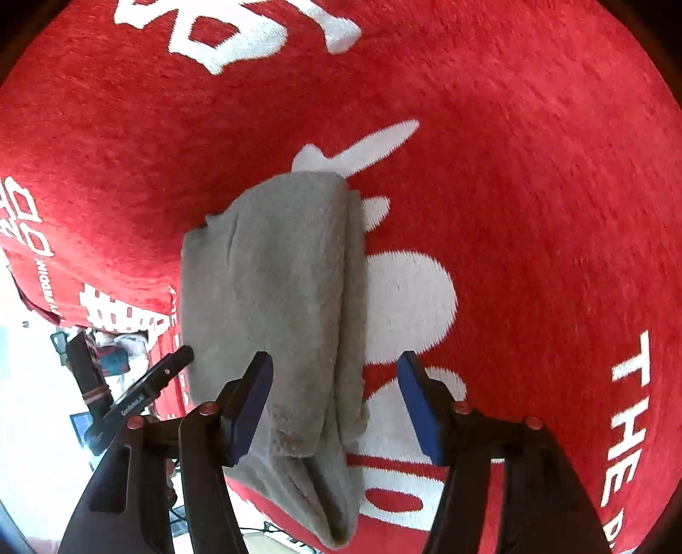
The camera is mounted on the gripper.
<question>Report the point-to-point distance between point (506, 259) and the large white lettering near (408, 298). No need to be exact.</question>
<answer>2 inches</answer>
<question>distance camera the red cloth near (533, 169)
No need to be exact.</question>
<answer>4 inches</answer>
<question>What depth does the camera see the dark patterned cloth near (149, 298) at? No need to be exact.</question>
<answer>I can't see the dark patterned cloth here.</answer>
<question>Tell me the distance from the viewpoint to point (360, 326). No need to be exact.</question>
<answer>6 inches</answer>
